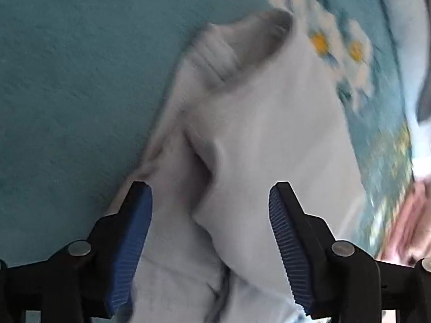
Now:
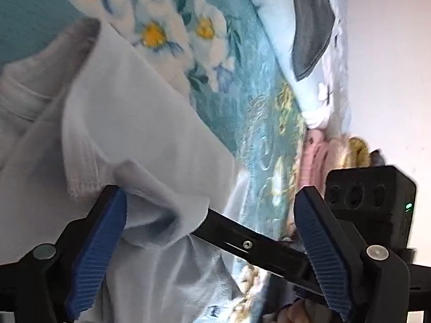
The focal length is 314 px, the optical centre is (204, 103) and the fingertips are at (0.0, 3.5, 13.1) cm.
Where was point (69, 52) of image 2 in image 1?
[258, 32]
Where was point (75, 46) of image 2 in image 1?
[263, 29]
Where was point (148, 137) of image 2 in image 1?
[312, 127]
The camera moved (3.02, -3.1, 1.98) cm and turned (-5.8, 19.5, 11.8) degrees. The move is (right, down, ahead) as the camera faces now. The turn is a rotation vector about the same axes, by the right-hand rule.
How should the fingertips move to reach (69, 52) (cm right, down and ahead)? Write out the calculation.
In image 1: (258, 32)
Lens distortion: too large to triangulate
Depth ≈ 14.2 cm
Right of the camera ≈ -6.6 cm
Down from the camera ≈ -2.5 cm
Offset = (right, down, depth) − fingertips = (-6.6, -2.5, 14.2) − (0.0, 3.5, 13.1) = (-6.6, -6.0, 1.1) cm
Between the fingers? no
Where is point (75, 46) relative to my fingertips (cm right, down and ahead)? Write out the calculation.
In image 1: (263, 29)
Lens distortion: too large to triangulate
Depth ≈ 14.4 cm
Right of the camera ≈ -6.4 cm
Down from the camera ≈ -2.9 cm
Offset = (right, down, depth) − fingertips = (-6.4, -2.9, 14.4) − (0.0, 3.5, 13.1) = (-6.4, -6.4, 1.3) cm
Between the fingers? no
